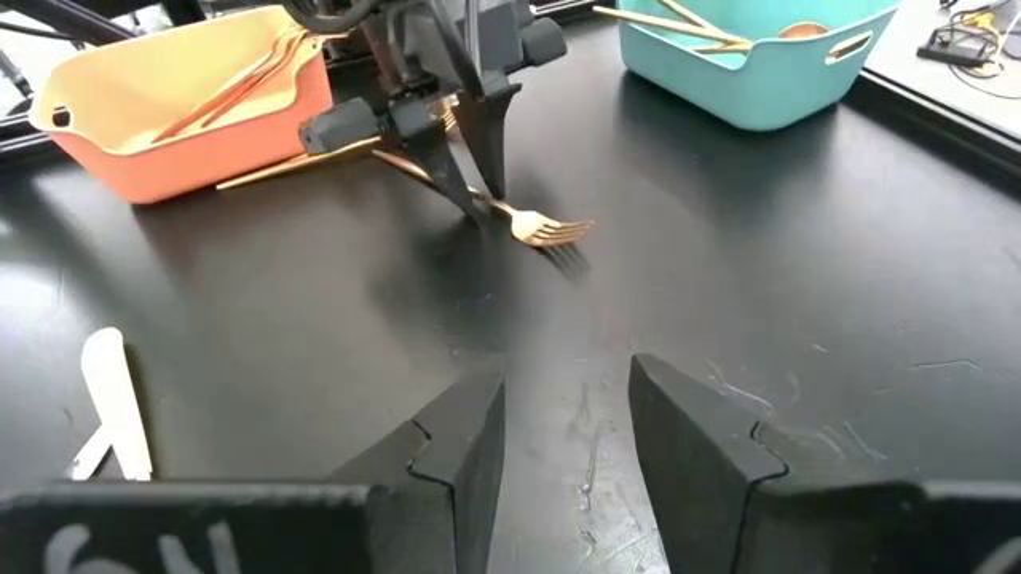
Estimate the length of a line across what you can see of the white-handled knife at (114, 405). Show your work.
Actual size ≈ 2.0 cm
Edges: (97, 410), (136, 401)
Apparent size = sqrt((136 - 97)^2 + (410 - 401)^2) = 40 px
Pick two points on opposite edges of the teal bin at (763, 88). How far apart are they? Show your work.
Actual size ≈ 18.8 cm
Edges: (626, 65), (862, 65)
Apparent size = 862 - 626 = 236 px
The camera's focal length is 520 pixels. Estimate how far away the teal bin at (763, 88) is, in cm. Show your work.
Distance from the camera = focal length * actual size / apparent size = 520 * 18.8 / 236 = 41.4 cm
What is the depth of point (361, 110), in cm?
29.8
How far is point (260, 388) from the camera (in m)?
0.287
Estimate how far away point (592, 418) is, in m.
0.259
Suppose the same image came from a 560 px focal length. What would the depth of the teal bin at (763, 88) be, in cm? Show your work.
Distance from the camera = focal length * actual size / apparent size = 560 * 18.8 / 236 = 44.6 cm
